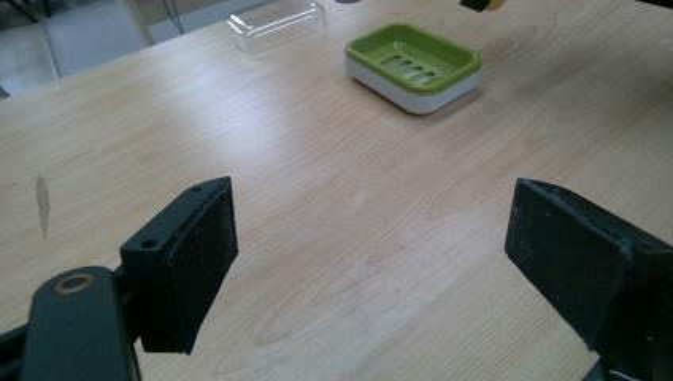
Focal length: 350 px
* **camera-to-spot at (565,124) distance:** 318 mm
* **range delta the spot at (205,64) minus the dish at (411,64):** 63 mm
* **nearer the camera, the spot at (451,115) or the spot at (591,265):** The spot at (591,265)
* **the spot at (70,124) depth (from camera):** 393 mm
* **depth of the spot at (56,89):** 447 mm
* **depth at the spot at (200,243):** 78 mm
